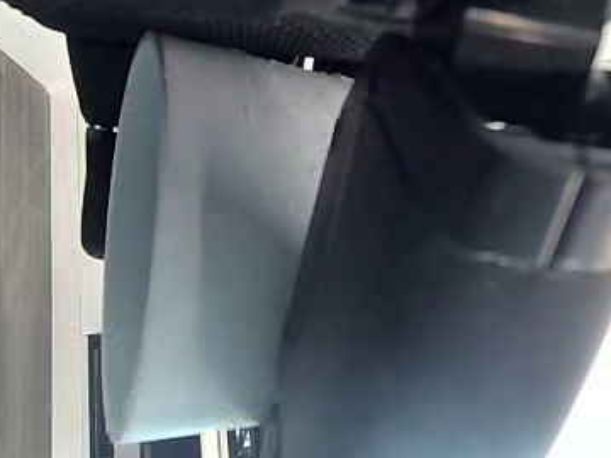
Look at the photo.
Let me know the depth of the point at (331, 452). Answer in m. 0.073
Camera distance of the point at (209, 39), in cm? 9.6
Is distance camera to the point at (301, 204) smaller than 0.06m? no
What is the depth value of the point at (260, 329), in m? 0.090
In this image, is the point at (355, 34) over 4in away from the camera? no
